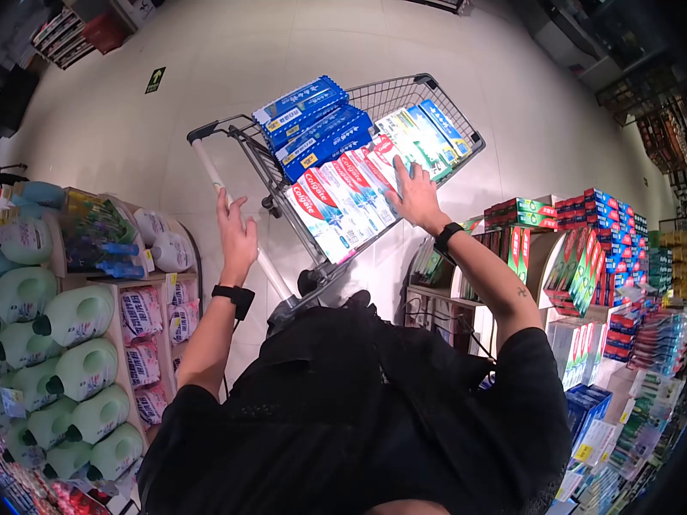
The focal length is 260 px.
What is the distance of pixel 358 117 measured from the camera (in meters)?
0.560

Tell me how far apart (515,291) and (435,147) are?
1.915 ft

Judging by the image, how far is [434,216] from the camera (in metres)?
0.521

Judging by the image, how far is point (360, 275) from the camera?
63.40 inches

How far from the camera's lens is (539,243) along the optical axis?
879 millimetres

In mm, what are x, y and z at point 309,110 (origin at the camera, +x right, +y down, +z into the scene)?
(-80, -374, 590)

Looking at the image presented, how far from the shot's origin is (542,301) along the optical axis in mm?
642

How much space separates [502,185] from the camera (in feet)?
5.654

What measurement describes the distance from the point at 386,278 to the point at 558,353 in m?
1.109

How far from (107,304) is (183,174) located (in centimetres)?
113.6

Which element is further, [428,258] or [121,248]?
[428,258]

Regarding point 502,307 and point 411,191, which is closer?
point 502,307

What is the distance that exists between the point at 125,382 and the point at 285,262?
104.2cm

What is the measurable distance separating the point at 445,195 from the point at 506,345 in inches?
62.90

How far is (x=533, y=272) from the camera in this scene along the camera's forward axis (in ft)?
2.843

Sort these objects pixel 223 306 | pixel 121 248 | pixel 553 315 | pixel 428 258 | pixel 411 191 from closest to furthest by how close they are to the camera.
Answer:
1. pixel 223 306
2. pixel 411 191
3. pixel 553 315
4. pixel 121 248
5. pixel 428 258

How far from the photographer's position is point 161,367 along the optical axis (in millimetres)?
935

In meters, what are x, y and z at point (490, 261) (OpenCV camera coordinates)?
(0.255, 0.008, 0.406)

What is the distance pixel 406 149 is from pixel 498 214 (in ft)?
1.555

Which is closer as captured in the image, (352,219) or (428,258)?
(352,219)

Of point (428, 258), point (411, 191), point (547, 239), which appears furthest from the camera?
point (428, 258)

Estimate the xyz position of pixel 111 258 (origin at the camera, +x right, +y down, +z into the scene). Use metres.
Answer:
(-0.910, 0.005, 0.738)

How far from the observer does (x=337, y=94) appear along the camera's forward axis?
1.968 feet
